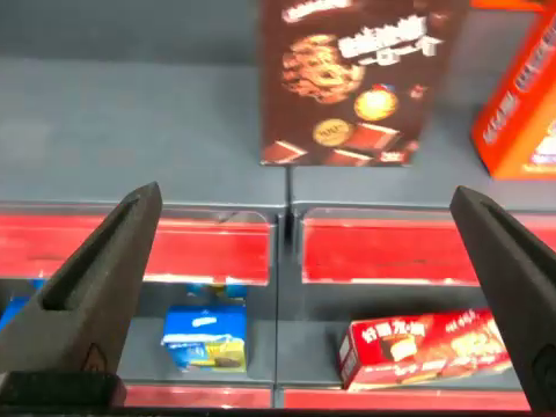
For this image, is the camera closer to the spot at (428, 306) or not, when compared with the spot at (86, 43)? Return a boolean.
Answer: false
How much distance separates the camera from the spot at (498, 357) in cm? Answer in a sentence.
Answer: The z-distance from the camera to the spot at (498, 357) is 46.4 centimeters.
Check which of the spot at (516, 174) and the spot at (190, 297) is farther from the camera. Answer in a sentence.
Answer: Of the spot at (516, 174) and the spot at (190, 297), the camera is farther from the spot at (190, 297).
